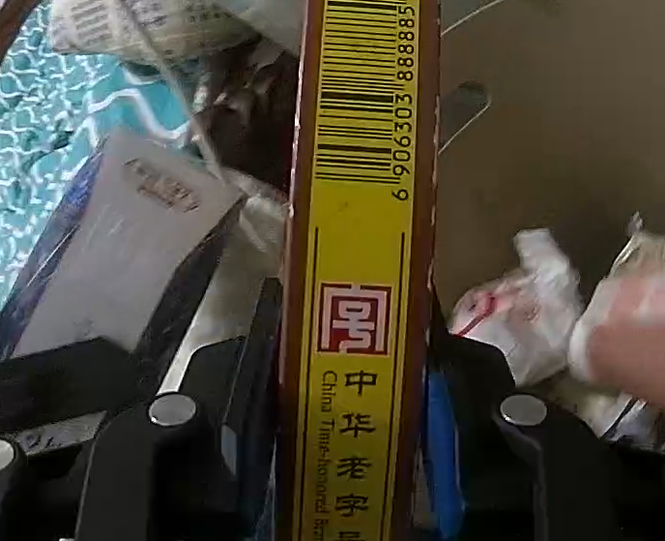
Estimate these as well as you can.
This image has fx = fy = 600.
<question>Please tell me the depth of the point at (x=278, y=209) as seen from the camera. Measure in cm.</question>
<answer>44.6</answer>
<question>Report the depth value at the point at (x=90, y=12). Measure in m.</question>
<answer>0.519</answer>
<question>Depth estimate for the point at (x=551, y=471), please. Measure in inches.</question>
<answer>2.7</answer>
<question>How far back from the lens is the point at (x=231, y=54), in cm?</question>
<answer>62.3</answer>
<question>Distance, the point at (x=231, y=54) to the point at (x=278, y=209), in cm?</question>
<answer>27.0</answer>
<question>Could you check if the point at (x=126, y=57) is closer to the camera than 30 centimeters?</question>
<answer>Nope.</answer>
